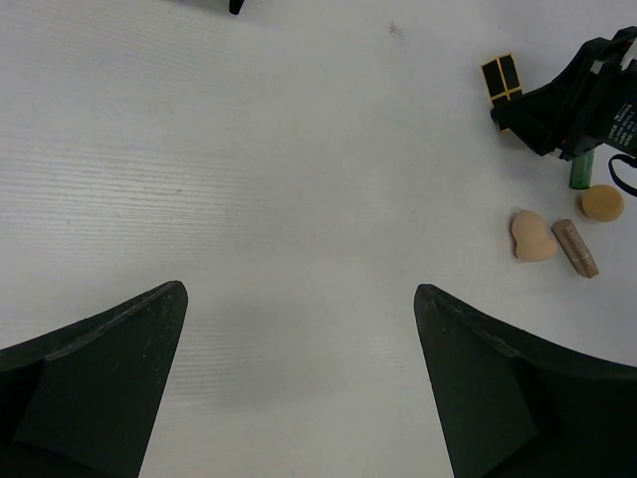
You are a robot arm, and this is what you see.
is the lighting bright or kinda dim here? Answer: fairly dim
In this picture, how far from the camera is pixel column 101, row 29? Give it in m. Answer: 0.264 m
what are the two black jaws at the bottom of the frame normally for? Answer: gripping and picking up objects
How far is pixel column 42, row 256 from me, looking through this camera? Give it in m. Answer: 0.250 m
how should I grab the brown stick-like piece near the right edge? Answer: pinch it across its narrow width
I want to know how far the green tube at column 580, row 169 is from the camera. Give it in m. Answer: 0.453 m
